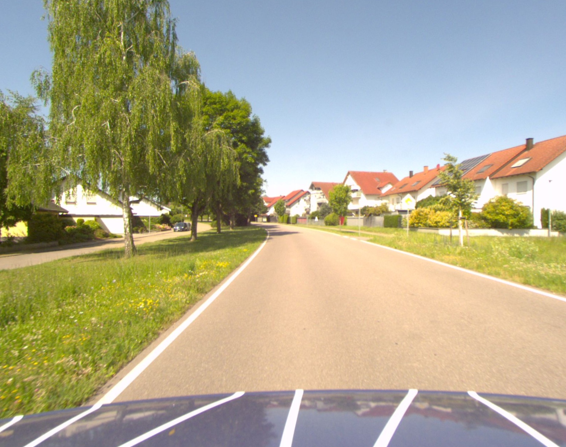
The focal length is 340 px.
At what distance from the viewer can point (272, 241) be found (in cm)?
2438

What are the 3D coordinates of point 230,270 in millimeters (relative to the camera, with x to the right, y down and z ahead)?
(-1601, 1490, 10691)

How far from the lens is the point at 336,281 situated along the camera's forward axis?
870 centimetres

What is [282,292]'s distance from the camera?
780 cm

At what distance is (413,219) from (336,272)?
25.7 m

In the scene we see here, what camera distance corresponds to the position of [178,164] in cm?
1725

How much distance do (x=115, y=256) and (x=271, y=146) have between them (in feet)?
53.1

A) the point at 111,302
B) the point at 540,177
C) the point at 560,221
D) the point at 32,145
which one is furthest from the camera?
the point at 540,177

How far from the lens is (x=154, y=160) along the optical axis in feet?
52.1

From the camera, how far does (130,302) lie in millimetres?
7032

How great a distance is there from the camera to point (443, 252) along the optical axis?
1280 cm

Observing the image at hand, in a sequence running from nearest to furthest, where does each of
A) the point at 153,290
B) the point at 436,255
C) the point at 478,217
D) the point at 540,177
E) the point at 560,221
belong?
1. the point at 153,290
2. the point at 436,255
3. the point at 560,221
4. the point at 540,177
5. the point at 478,217

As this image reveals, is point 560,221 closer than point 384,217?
Yes

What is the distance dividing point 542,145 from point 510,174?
6206 millimetres

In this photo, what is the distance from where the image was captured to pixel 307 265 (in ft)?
38.5

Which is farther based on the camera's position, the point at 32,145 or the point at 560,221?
the point at 560,221

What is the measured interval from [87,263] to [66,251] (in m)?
12.0

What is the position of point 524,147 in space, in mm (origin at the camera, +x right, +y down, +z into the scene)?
(28586, -8897, 38126)

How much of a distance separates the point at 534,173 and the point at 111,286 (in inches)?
1517

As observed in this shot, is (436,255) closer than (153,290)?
No

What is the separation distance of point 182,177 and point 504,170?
3661 centimetres

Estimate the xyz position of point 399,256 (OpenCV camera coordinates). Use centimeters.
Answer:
(488, 135, 1370)

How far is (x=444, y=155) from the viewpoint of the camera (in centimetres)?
1540
